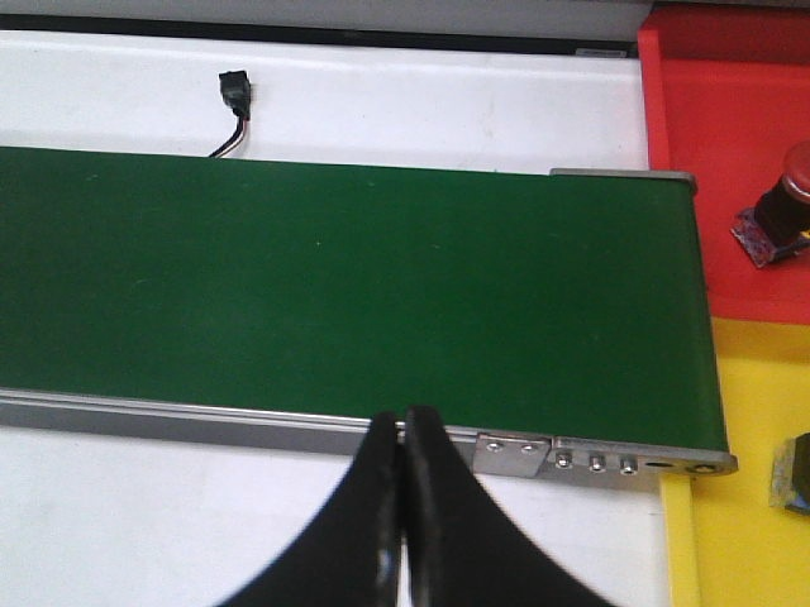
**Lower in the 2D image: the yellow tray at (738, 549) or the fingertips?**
In the 2D image, the yellow tray at (738, 549) appears lower than the fingertips.

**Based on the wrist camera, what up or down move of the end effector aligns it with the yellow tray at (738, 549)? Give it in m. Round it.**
0.16 meters down in the tool frame.

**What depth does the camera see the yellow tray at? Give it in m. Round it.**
Approximately 0.32 meters.

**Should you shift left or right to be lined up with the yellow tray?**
right

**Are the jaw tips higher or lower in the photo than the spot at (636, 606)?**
The jaw tips are higher in the photo.

